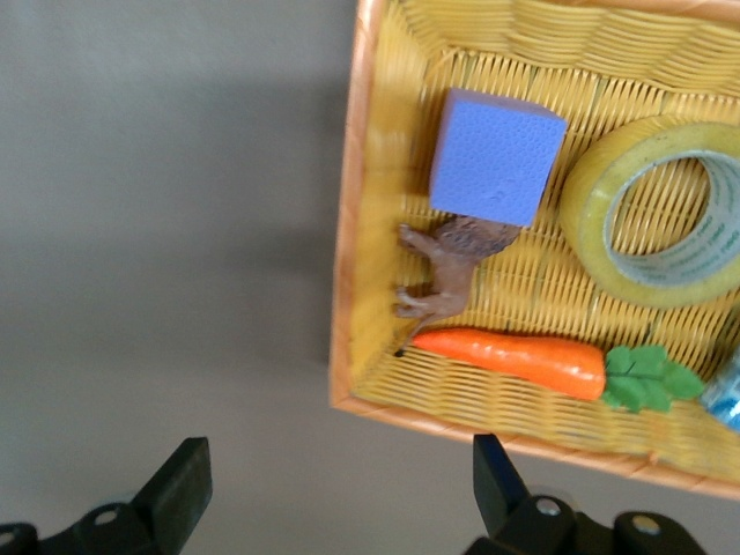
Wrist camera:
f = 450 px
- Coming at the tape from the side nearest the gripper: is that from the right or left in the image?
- left
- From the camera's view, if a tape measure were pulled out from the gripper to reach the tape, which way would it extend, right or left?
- right
